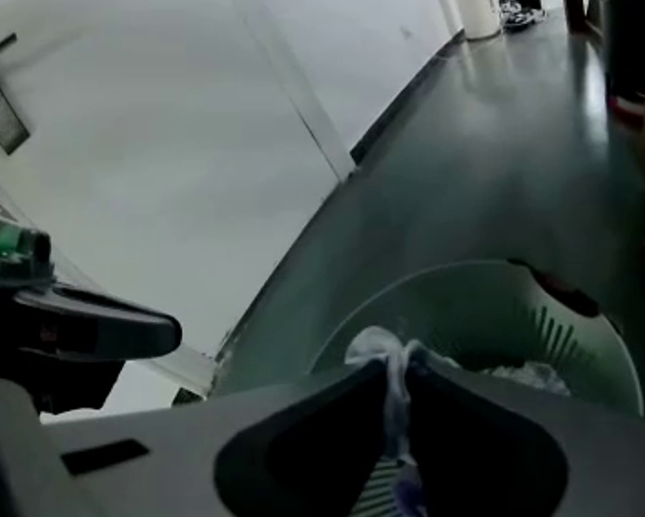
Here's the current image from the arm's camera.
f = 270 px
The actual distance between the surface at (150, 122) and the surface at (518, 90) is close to 157.0 centimeters.
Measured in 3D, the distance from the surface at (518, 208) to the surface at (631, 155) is 44.2 centimeters.
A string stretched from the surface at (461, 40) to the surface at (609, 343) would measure 335.4 centimeters.
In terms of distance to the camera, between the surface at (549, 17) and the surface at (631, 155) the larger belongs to the surface at (549, 17).
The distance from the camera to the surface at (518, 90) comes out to 100.4 centimeters.
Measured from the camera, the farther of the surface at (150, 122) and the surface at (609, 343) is the surface at (150, 122).
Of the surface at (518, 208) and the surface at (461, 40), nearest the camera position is the surface at (518, 208).
